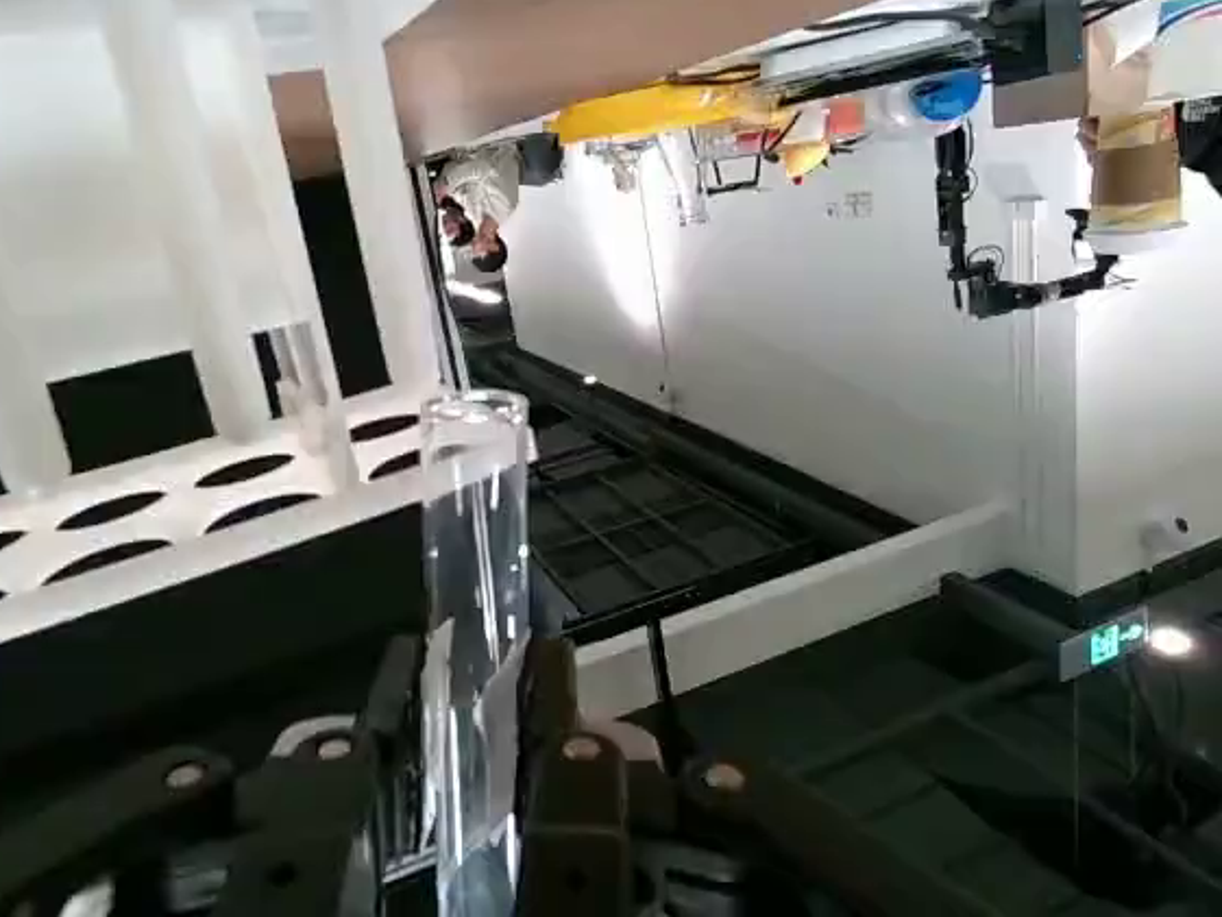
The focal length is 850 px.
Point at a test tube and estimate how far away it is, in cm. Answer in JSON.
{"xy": [473, 428], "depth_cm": 13.2}
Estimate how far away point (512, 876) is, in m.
0.141
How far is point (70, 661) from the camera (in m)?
1.266
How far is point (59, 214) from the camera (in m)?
0.151
